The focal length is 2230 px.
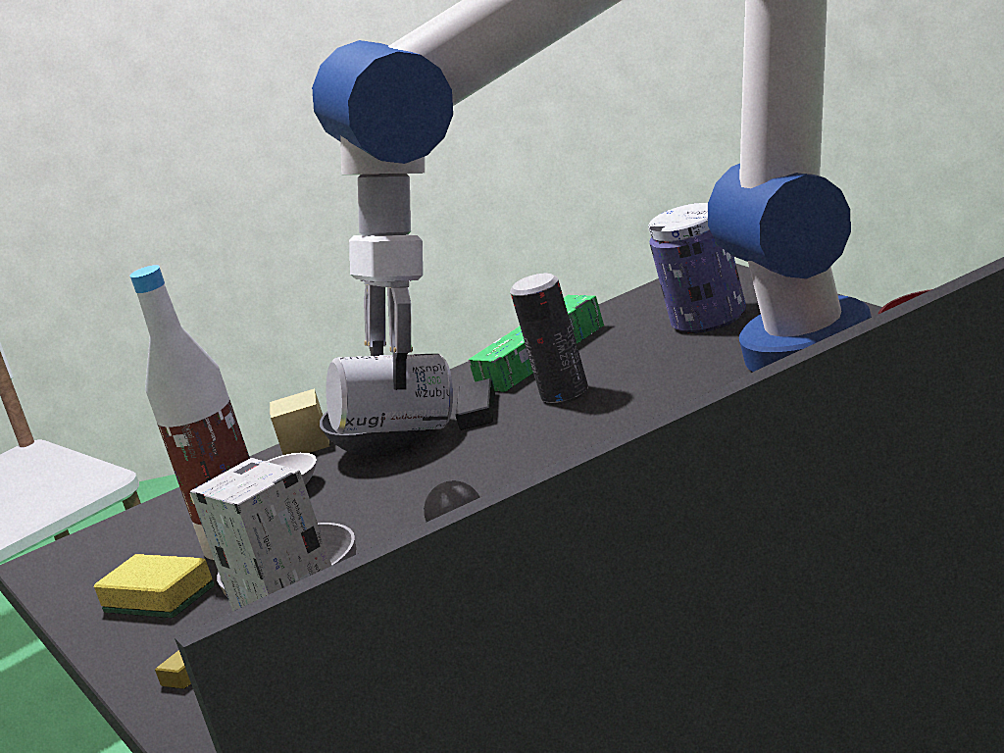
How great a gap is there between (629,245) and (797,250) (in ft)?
8.001

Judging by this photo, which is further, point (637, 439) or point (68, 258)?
point (68, 258)

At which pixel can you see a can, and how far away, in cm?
[549, 338], 236.5 cm

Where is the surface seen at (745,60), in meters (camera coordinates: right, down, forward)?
(0.244, -0.317, 2.241)

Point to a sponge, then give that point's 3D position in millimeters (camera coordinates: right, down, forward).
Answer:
(154, 585), at (-335, 202, 2156)

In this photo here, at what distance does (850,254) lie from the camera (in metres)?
4.622

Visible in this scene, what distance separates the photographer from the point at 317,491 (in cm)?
235.4

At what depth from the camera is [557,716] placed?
1.605 metres

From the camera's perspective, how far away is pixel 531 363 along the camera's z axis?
239.2 centimetres

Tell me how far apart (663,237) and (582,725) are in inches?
36.70

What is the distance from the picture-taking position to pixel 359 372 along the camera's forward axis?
2133 mm

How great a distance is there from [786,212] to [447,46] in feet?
1.255

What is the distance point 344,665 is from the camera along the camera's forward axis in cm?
152.2

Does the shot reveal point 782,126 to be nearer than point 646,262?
Yes

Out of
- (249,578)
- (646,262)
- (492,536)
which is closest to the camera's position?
(492,536)

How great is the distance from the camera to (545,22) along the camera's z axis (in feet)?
7.005

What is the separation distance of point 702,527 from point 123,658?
2.314 feet

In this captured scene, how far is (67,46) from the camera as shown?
466.3 centimetres

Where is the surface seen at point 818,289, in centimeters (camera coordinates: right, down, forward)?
(32.3, -8.9, 228.0)
